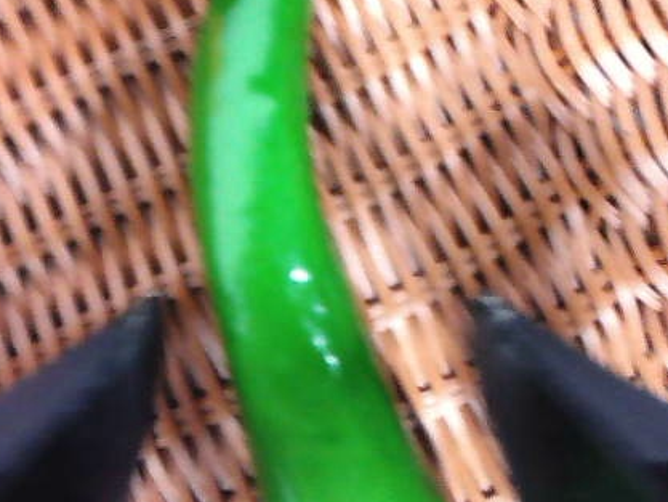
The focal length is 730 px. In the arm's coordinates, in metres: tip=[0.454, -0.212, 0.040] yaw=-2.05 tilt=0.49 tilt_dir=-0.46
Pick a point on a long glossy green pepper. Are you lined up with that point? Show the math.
Long glossy green pepper: at (276, 263)
Going straight down, the gripper lands at: (319, 316)
Gap right in the picture ≈ -0.006 m
Gap up in the picture ≈ 0.010 m
Picture right, in the arm's axes = (cos(yaw), sin(yaw)) = (cos(-2.05), sin(-2.05)) = (-0.461, -0.887)
Picture up, in the arm's axes = (-sin(yaw), cos(yaw)) = (0.887, -0.461)
Move = gap right * picture right + gap up * picture up = -0.006 * (-0.461, -0.887) + 0.010 * (0.887, -0.461) = (0.012, 0.001) m
Goal = tip + move = (0.454, -0.212) + (0.012, 0.001) = (0.466, -0.211) m
Distance to move = sqrt(0.012^2 + 0.001^2) = 0.012 m
Lined up (within 0.02 m)? 0.012 < 0.02, so yes
